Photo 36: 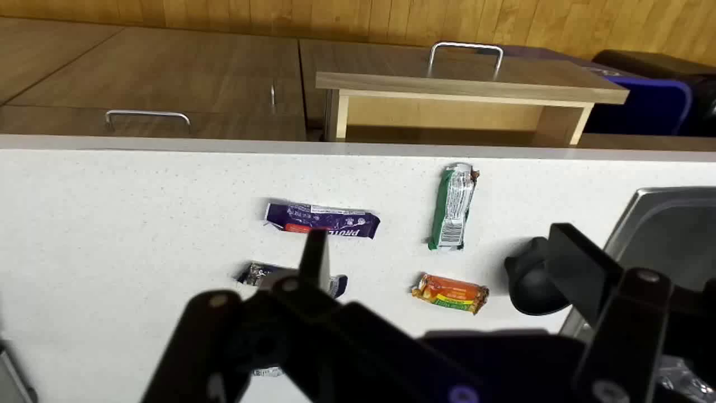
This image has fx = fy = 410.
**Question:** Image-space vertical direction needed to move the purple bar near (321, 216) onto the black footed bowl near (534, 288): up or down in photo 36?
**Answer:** Down

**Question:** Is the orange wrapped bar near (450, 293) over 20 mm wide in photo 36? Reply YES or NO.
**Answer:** YES

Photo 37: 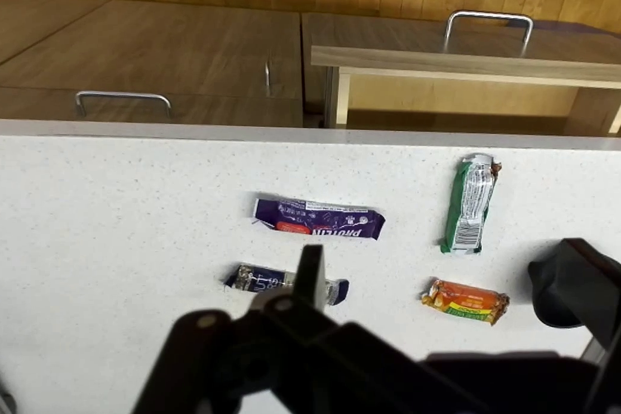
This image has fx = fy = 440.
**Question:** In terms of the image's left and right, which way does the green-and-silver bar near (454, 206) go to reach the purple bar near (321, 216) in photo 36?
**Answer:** Left

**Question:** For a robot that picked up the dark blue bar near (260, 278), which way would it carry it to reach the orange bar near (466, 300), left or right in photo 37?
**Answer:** Right

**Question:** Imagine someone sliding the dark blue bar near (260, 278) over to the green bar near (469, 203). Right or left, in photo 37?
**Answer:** Right

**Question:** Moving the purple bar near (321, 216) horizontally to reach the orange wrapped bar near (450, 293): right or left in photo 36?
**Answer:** Right

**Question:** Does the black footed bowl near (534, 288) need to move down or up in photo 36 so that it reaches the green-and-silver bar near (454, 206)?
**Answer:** Up

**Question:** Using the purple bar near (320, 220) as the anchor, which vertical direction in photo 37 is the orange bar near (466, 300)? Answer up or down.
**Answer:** Down

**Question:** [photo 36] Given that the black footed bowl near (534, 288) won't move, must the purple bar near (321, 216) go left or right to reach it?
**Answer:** Right

